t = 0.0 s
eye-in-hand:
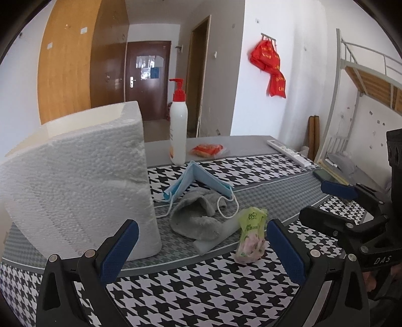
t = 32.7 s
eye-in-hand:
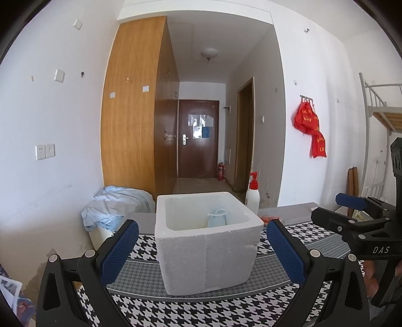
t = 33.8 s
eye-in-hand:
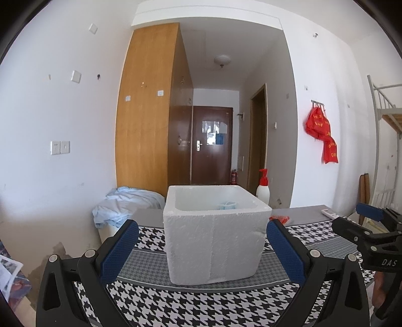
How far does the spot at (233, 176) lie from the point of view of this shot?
3.86m.
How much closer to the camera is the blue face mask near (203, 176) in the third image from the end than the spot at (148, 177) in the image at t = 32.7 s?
1.14m.
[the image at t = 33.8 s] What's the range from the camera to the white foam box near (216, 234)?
0.22m.
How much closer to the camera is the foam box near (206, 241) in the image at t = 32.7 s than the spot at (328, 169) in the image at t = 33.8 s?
1.11m.
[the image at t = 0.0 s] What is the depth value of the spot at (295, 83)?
1.35m.
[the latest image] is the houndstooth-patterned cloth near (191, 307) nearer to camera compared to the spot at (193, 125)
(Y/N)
Y.
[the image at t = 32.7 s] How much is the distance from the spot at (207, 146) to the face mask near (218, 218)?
3.64m.
